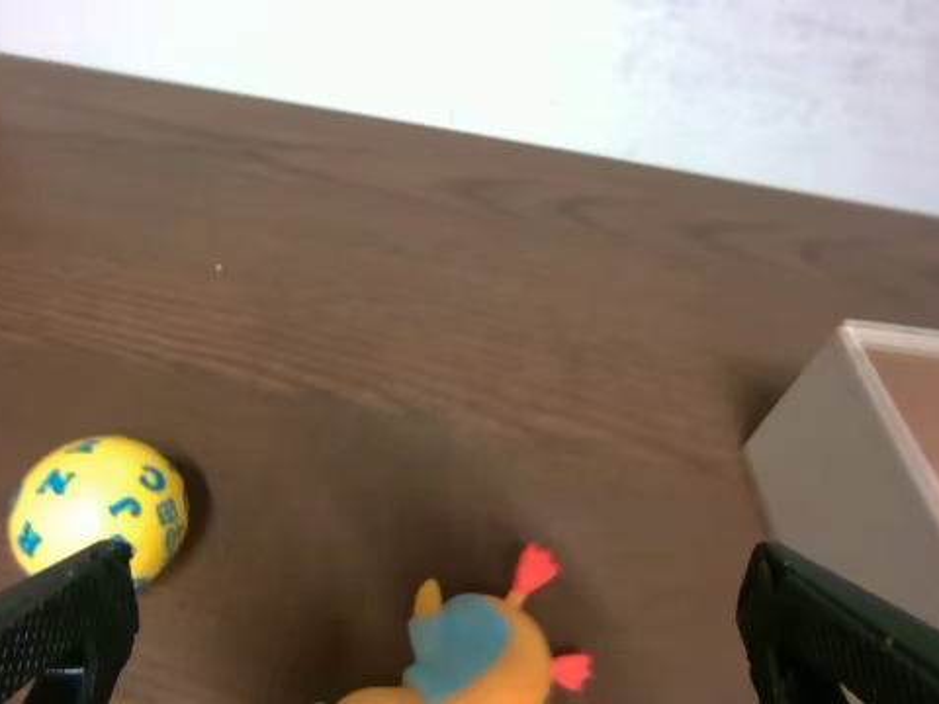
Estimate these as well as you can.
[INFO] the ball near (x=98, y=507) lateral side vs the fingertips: left
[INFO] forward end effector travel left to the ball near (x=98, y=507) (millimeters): 115
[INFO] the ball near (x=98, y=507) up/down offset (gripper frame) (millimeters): down by 84
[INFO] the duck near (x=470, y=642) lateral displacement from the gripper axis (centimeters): right by 1.4
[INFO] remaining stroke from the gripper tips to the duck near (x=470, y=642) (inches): 3.4
